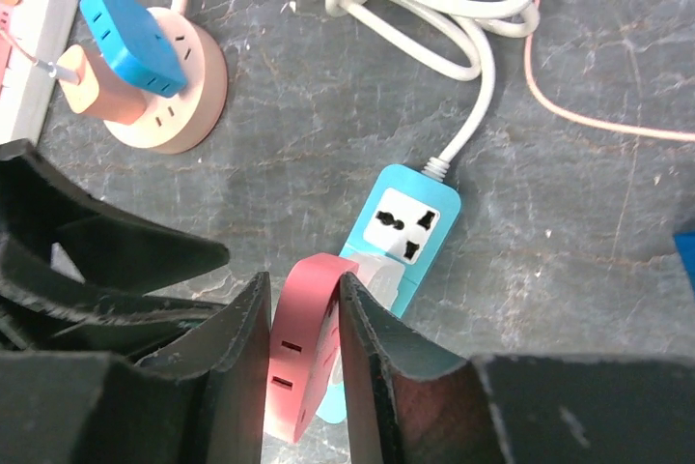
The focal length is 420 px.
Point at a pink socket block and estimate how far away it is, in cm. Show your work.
Location: (304, 338)
Endpoints: (281, 438), (325, 254)
Size in pixels = √((325 - 281)² + (438 - 254)²) = 189 px
Real size ≈ 6.5 cm
Distance from the camera = focal length × real size / size in pixels = 420 × 6.5 / 189 = 14.4 cm
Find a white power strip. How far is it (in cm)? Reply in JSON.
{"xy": [6, 121], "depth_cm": 35.6}
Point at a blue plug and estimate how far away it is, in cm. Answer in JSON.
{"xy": [136, 48], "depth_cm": 24.1}
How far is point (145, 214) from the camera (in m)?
0.340
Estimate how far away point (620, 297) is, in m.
0.224
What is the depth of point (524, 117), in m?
0.238
